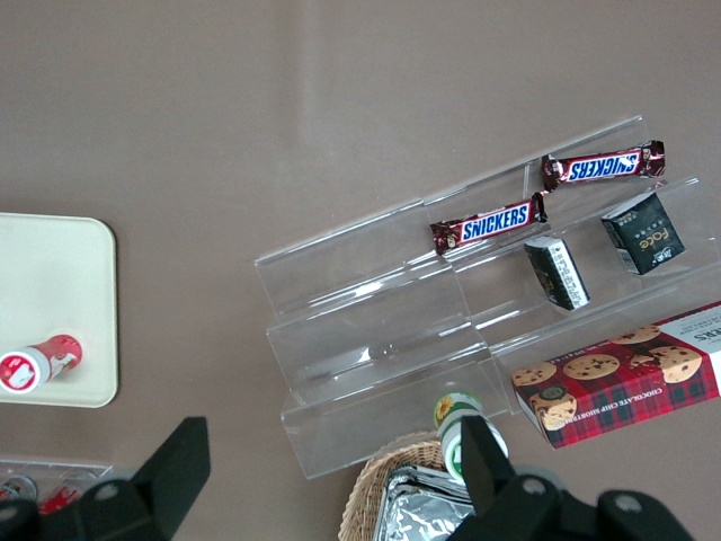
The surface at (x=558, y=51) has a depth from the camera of 549 millimeters.
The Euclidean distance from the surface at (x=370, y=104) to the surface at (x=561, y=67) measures 238 millimeters.
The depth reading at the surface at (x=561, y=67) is 551 millimeters.
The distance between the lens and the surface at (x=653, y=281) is 539 millimeters.
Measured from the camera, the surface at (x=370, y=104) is 556 millimeters away.
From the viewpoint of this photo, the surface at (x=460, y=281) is 582 millimeters away.
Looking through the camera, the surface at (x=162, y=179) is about 570 millimeters away.
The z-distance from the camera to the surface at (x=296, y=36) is 547 millimeters.
